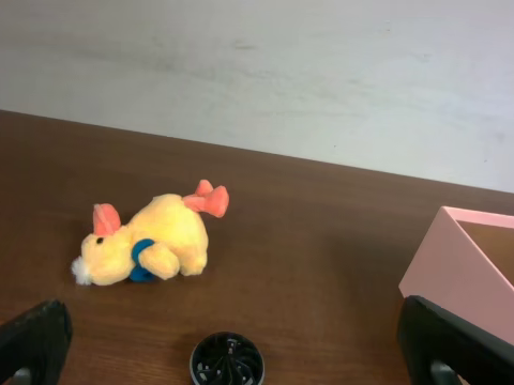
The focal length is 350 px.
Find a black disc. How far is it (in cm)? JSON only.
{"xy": [227, 363], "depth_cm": 23.6}
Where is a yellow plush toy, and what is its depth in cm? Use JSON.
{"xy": [148, 249], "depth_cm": 29.9}
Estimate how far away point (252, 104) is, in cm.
57.7
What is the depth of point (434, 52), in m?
0.519
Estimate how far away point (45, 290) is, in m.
0.297
